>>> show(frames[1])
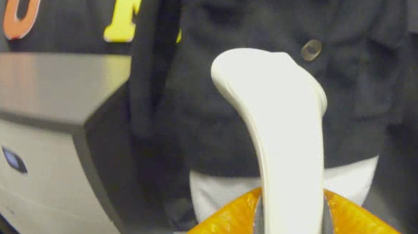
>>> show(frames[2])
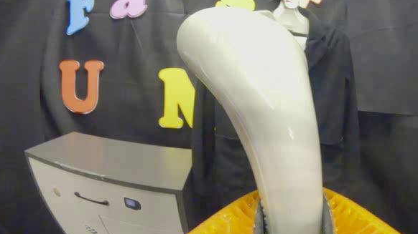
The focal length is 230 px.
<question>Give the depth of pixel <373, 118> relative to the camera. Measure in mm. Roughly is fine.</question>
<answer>526 millimetres</answer>
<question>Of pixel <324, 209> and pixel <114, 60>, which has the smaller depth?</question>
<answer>pixel <324, 209></answer>
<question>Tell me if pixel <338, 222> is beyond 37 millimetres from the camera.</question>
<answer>yes</answer>
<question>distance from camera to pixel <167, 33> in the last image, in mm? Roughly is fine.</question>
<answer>727 millimetres</answer>
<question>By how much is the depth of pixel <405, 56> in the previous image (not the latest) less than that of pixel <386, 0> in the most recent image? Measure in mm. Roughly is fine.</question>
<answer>139 millimetres</answer>
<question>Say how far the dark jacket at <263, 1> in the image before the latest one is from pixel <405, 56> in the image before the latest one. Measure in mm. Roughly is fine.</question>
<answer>285 millimetres</answer>
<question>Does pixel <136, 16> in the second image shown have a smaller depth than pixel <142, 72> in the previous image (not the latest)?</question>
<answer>no</answer>
